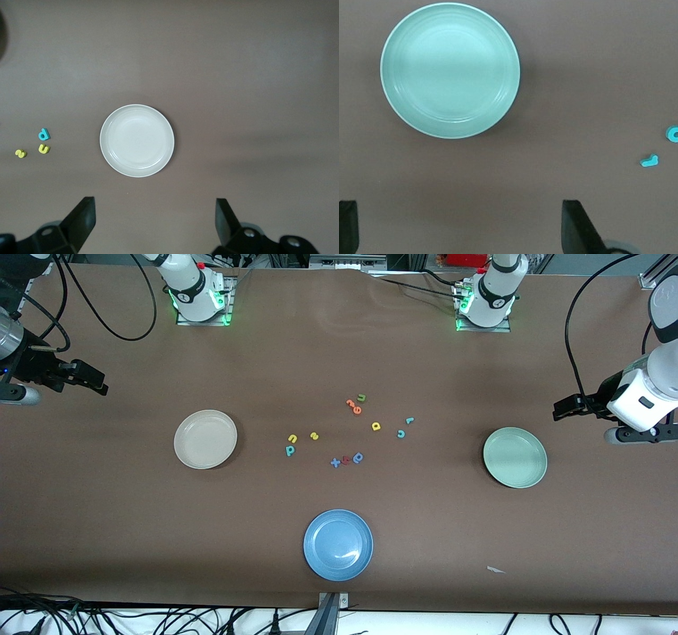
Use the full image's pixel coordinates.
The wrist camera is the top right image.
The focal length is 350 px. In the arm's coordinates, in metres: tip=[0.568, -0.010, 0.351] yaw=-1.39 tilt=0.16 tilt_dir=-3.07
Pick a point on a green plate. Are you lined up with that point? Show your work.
Green plate: pixel (450, 69)
Going straight down, the gripper lands at: (479, 60)
Gap right in the image ≈ -0.044 m
Gap up in the image ≈ -0.013 m
Image right, in the arm's axes = (cos(yaw), sin(yaw)) = (cos(-1.39), sin(-1.39)) = (0.180, -0.984)
Image up, in the arm's axes = (-sin(yaw), cos(yaw)) = (0.984, 0.180)
Move = gap right * image right + gap up * image up = -0.044 * (0.180, -0.984) + (-0.013) * (0.984, 0.180) = (-0.021, 0.041) m
New position = tip + move = (0.568, -0.010) + (-0.021, 0.041) = (0.547, 0.031) m
Length of the move = sqrt((-0.021)^2 + 0.041^2) = 0.046 m
Lined up (within 0.02 m)? 0.046 >= 0.02, so no
